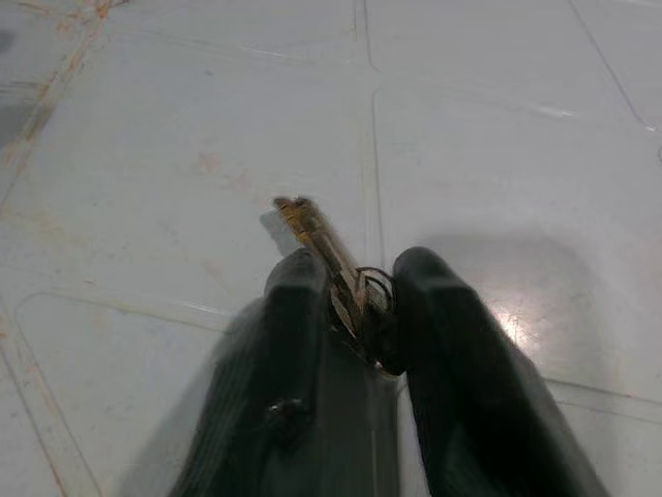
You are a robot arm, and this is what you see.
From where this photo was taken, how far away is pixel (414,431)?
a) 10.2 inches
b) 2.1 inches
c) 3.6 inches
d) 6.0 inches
c)
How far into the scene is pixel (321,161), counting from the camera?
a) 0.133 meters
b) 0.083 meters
a)
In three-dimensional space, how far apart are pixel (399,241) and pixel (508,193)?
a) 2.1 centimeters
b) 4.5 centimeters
b)
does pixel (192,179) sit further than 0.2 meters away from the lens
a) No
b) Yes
a)
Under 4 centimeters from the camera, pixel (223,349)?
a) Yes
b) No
b)
